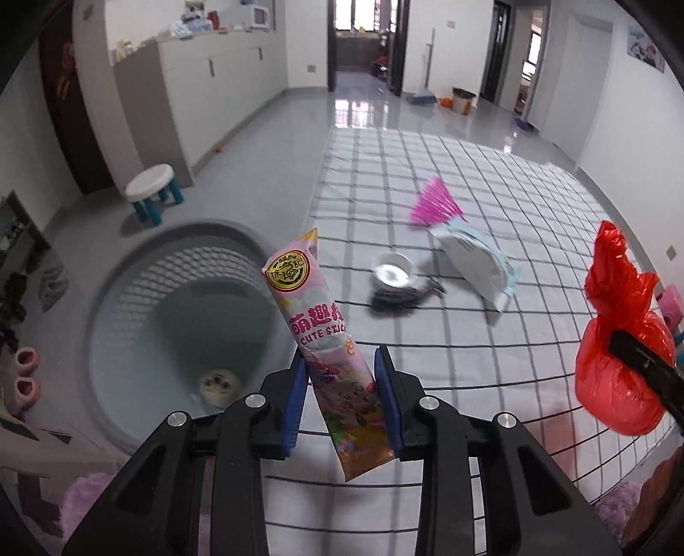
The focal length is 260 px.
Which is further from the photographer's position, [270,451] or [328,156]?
[328,156]

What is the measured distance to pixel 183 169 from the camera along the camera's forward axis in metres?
1.08

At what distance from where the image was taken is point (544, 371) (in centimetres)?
19.3

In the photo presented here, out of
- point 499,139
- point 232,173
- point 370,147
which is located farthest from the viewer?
point 499,139

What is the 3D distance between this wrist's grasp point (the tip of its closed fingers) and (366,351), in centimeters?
8.3

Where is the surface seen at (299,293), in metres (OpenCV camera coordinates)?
(-0.018, 0.003, 0.108)

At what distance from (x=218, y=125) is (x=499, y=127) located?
272.8 cm

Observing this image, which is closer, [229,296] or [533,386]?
[533,386]

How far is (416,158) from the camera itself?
0.42 metres

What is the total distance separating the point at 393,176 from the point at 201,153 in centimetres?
131.6

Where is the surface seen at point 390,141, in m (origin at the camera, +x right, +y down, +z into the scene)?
(0.094, -0.285, 0.456)

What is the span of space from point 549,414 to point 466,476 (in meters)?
0.22

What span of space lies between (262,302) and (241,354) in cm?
15.4

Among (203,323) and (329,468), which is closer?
(329,468)

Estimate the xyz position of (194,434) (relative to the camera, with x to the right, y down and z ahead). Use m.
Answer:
(-0.047, 0.047, 0.063)

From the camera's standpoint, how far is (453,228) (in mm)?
250

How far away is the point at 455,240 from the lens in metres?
0.24

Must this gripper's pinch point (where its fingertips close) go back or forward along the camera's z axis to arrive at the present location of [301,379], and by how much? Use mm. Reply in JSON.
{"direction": "back", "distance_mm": 34}

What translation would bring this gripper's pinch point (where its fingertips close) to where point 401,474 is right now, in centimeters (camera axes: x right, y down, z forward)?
(4.3, 10.0, 2.0)

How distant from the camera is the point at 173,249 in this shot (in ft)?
0.93

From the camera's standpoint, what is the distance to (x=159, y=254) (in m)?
0.28

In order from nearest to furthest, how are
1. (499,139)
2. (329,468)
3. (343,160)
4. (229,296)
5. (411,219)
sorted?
(329,468) < (411,219) < (229,296) < (343,160) < (499,139)

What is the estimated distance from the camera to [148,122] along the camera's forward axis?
0.82m

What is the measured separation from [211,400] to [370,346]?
308mm

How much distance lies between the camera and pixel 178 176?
1104mm

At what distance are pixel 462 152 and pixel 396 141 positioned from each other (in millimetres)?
144

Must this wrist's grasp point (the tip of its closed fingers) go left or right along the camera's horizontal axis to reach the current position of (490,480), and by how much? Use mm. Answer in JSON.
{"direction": "right", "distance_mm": 44}
